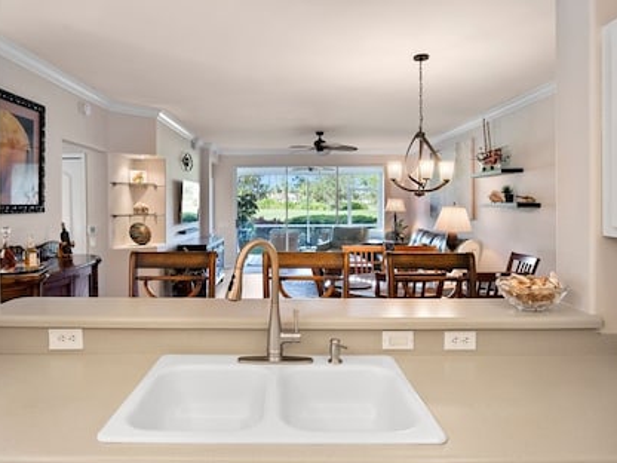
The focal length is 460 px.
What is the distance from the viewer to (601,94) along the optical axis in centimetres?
165

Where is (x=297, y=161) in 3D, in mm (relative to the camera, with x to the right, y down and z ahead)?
(-251, -1465, 9354)

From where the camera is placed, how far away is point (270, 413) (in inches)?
46.3

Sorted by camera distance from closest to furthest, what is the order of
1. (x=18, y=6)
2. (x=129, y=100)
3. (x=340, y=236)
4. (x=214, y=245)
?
(x=18, y=6) → (x=129, y=100) → (x=214, y=245) → (x=340, y=236)

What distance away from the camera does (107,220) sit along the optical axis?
4811 mm

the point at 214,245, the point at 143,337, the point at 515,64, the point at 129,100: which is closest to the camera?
the point at 143,337

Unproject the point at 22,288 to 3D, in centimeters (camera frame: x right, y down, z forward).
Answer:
(-171, 34, 262)

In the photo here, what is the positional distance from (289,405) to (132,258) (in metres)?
1.28

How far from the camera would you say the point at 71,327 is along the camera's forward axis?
1.55 meters

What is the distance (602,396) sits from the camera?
1315 mm

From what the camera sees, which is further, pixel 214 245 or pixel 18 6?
pixel 214 245

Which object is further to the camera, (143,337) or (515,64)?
(515,64)

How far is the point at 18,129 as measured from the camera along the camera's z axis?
3244 millimetres

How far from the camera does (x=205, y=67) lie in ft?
12.0

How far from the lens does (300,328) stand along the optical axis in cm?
160

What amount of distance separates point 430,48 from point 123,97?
3.09 metres

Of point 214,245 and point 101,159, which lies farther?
point 214,245

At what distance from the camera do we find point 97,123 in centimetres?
463

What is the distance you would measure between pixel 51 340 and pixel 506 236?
5058mm

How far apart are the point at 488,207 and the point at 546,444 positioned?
524 centimetres

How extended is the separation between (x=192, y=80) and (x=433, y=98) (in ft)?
8.35

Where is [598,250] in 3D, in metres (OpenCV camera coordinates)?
(1.03, 0.06, 1.71)

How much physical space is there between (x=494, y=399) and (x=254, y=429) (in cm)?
66
